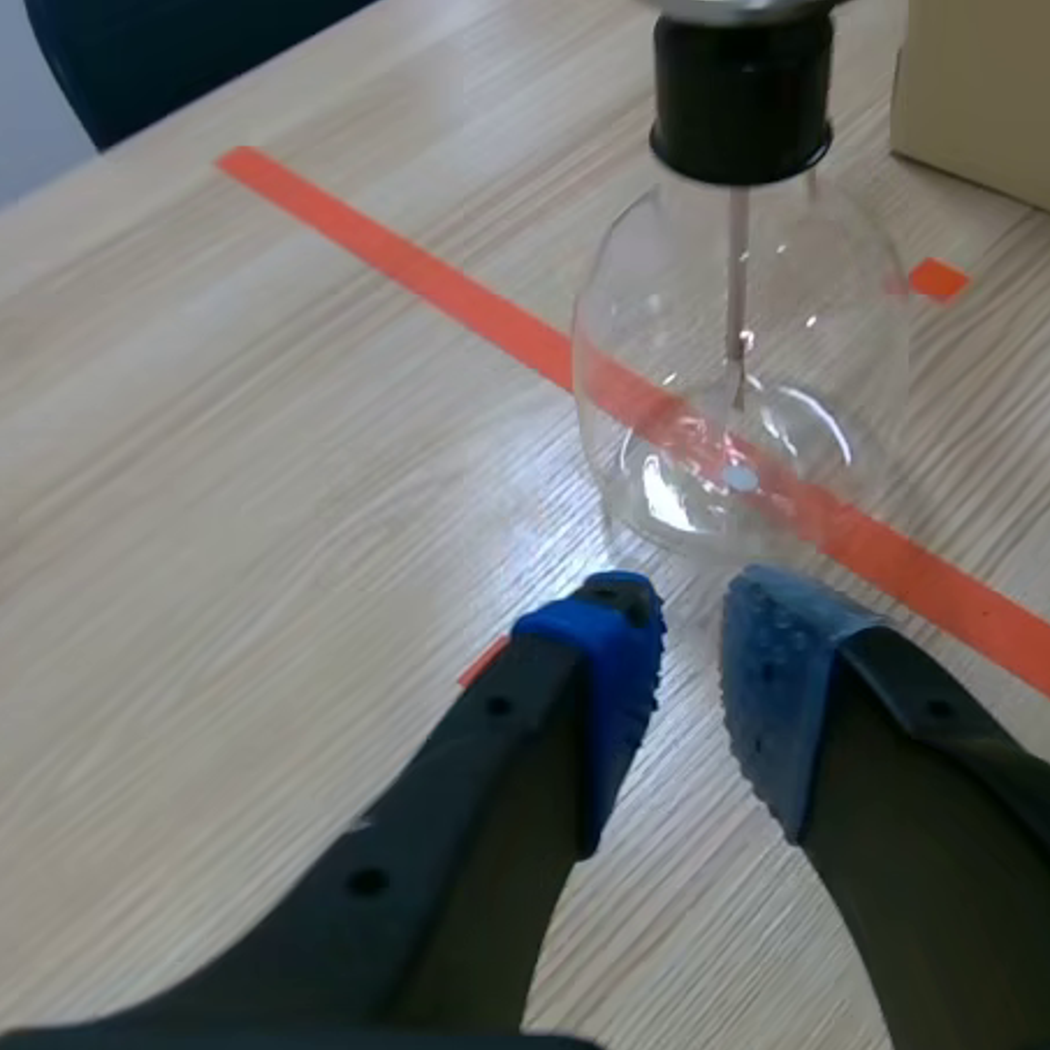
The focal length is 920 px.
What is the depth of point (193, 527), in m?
0.311
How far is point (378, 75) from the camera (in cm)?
46.6
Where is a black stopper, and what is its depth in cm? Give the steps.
Pixel: (742, 89)
Endpoints: (657, 96), (826, 96)
Apparent size = 826 - 657 = 169 px
True size ≈ 3.5 cm
Distance from the camera = focal length · true size / apparent size = 920 · 3.5 / 169 = 19.1 cm
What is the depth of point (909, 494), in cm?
28.1
